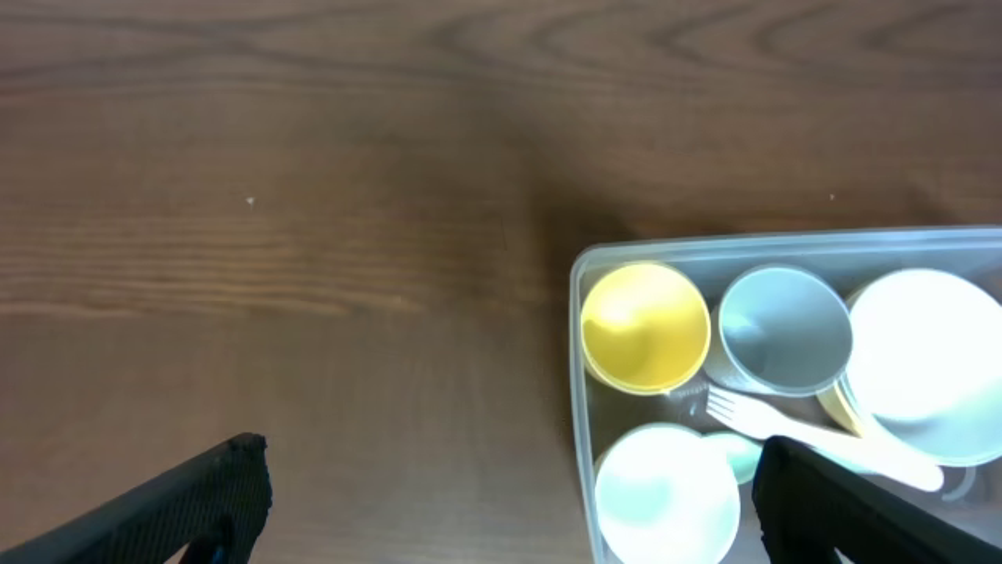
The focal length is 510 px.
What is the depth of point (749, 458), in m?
0.351
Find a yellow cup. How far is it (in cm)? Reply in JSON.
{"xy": [645, 315], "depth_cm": 35.2}
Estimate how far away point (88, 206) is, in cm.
40.9
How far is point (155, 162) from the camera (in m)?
0.420
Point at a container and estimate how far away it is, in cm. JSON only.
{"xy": [850, 257], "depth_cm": 31.7}
